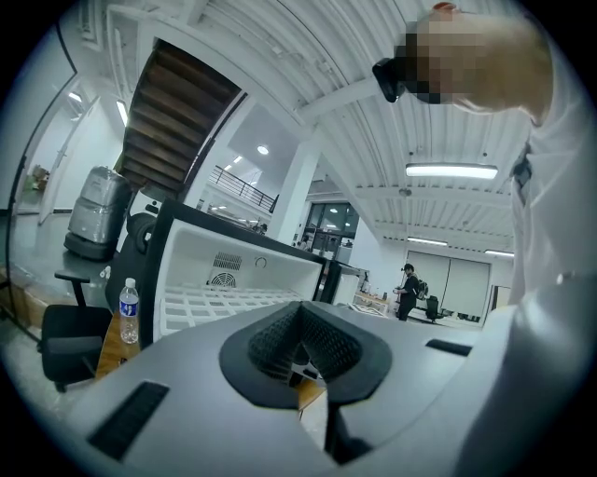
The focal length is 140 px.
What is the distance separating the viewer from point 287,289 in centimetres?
45.4

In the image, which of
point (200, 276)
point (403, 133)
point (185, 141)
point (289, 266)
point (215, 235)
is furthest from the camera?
point (185, 141)

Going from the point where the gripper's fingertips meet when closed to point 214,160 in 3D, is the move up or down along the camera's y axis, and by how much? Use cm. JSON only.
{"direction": "up", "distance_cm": 76.9}

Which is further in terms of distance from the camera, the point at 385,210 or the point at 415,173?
the point at 385,210

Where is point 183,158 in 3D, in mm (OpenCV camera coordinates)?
(-1763, -1194, 1632)

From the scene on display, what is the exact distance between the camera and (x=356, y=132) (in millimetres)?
1534

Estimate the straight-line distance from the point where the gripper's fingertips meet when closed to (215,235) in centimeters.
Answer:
16.8

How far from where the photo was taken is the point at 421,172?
4.346ft

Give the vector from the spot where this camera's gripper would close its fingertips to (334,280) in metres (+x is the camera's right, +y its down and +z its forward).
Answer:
(0.097, 0.078, 0.289)

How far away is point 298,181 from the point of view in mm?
1485

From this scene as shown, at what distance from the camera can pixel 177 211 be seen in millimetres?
152

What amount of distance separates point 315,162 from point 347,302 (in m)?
1.642

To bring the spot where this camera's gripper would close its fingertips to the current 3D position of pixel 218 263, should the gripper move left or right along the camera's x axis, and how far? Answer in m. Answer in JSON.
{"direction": "left", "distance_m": 0.253}

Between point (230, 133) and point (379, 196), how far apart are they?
2647 mm

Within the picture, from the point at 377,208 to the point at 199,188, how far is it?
361.1 centimetres

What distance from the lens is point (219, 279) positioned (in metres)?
0.398

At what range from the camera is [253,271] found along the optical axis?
1.592 feet

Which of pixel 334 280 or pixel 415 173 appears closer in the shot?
pixel 334 280

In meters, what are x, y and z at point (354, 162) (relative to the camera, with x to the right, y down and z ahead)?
(0.928, -1.250, 2.121)

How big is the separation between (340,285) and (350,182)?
2.531 m

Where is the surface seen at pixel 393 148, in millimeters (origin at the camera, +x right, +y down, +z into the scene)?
(1293, -1212, 1532)

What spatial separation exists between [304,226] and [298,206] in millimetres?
4006

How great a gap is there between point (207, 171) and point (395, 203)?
11.259 ft

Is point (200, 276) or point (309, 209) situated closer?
point (200, 276)

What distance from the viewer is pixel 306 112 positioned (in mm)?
1277

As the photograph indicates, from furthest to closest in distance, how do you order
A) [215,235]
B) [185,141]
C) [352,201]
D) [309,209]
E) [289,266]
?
[309,209], [352,201], [185,141], [289,266], [215,235]

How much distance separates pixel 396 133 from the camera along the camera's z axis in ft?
3.675
